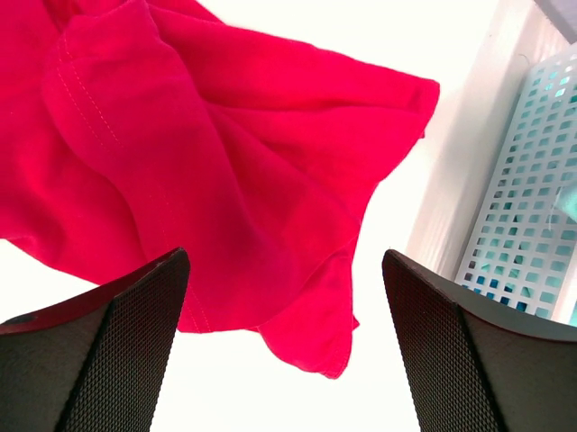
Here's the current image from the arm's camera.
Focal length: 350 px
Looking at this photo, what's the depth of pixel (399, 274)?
Roughly 13.1 cm from the viewpoint.
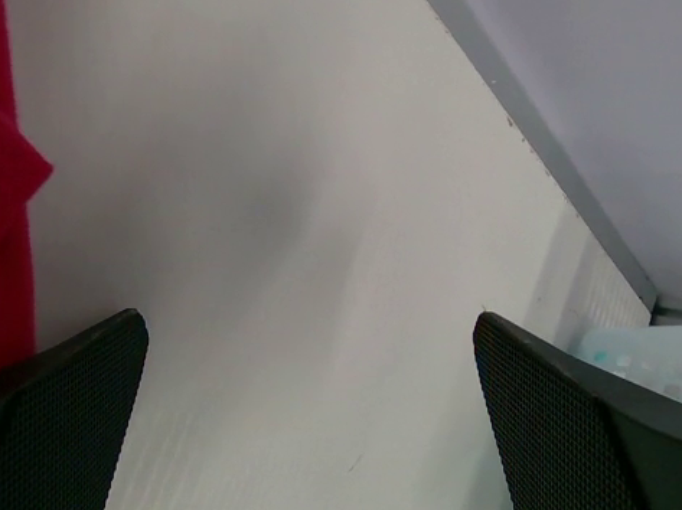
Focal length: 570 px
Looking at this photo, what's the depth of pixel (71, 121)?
Roughly 13.1 cm from the viewpoint.
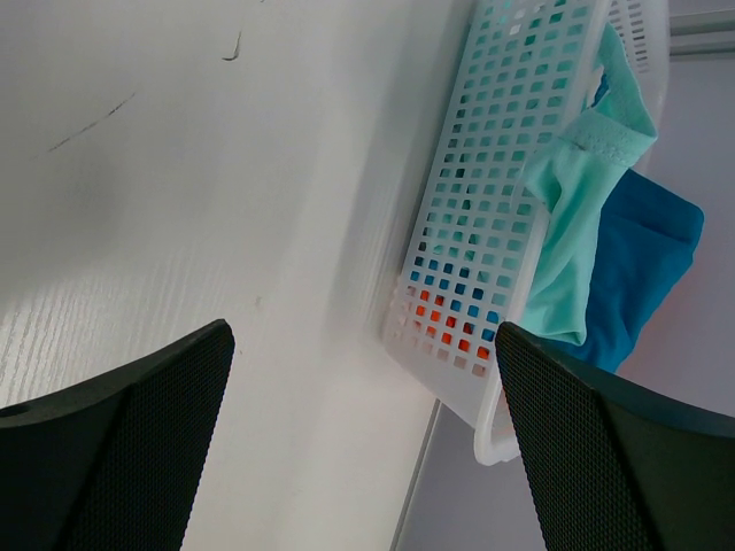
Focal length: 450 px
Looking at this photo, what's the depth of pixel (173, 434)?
Roughly 10.5 cm from the viewpoint.
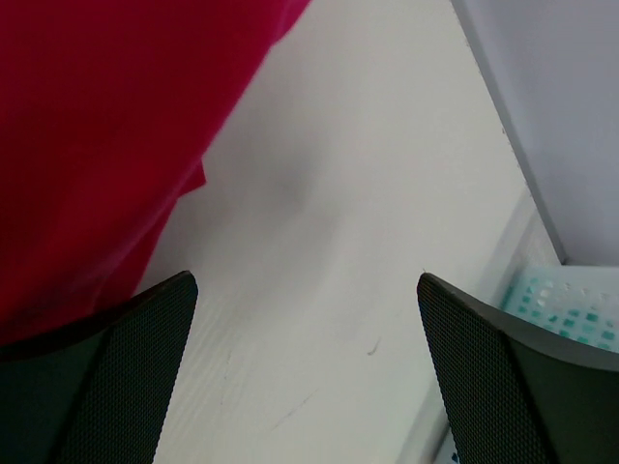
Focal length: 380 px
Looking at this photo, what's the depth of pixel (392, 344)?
Roughly 26.6 cm from the viewpoint.
